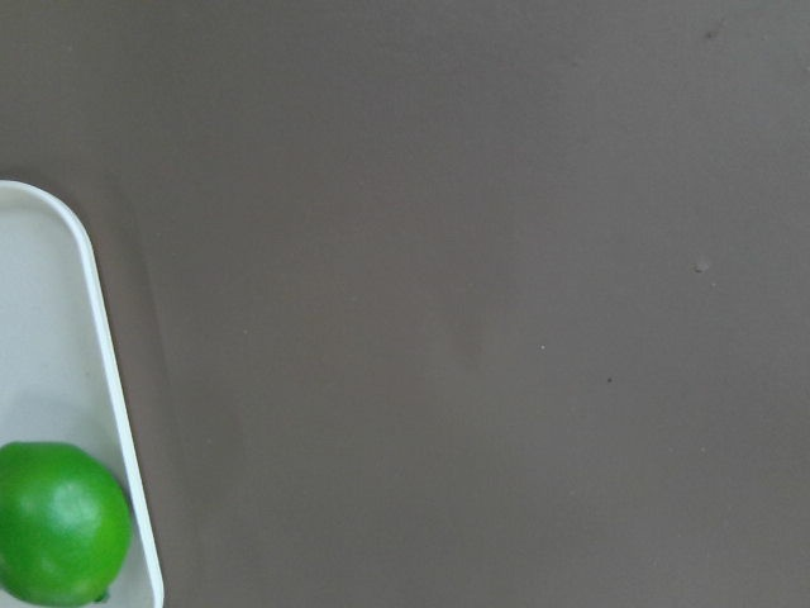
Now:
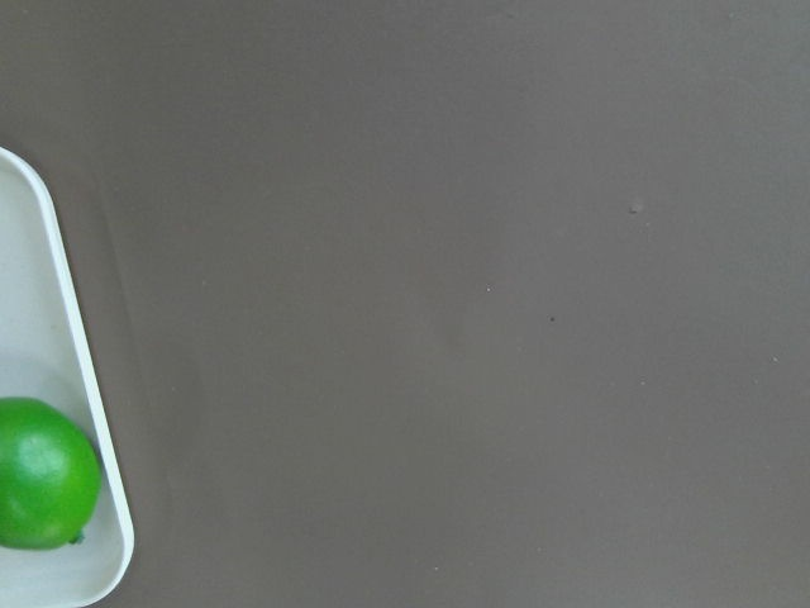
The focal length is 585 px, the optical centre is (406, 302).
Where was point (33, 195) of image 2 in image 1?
[73, 240]
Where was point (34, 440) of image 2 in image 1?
[69, 486]
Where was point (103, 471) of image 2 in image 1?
[133, 518]
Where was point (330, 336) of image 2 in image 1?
[372, 389]
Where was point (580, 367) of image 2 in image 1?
[634, 431]
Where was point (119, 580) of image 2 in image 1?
out of view
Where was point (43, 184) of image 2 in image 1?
[83, 229]
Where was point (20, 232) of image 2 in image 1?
[58, 272]
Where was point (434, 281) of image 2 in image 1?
[483, 336]
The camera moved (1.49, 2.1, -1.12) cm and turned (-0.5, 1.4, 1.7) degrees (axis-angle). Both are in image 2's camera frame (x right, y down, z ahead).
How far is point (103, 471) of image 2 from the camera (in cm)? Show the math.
Match in image 1: (133, 518)
Lens distortion: small
Without the rotation = (133, 518) rotated by (0.5, -1.4, -1.7) degrees = (123, 523)
Disparity in y = 523 − 471 = 52 px
Pixels from centre = 523 − 302 = 221 px
Depth = (focal length × move down − pixels from centre × move ahead) ÷ disparity = (585 × 2.1 − 221 × (-1.12)) ÷ 52 = (1228.5 − (-247.52)) ÷ 52 = 1476.02 ÷ 52 = 28.4 cm
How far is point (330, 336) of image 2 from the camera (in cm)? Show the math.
Match in image 1: (372, 389)
Lens distortion: small
Without the rotation = (372, 389) rotated by (0.5, -1.4, -1.7) degrees = (360, 385)
Disparity in y = 385 − 336 = 49 px
Pixels from centre = 385 − 302 = 83 px
Depth = (focal length × move down − pixels from centre × move ahead) ÷ disparity = (585 × 2.1 − 83 × (-1.12)) ÷ 49 = (1228.5 − (-92.96)) ÷ 49 = 1321.46 ÷ 49 = 27.0 cm
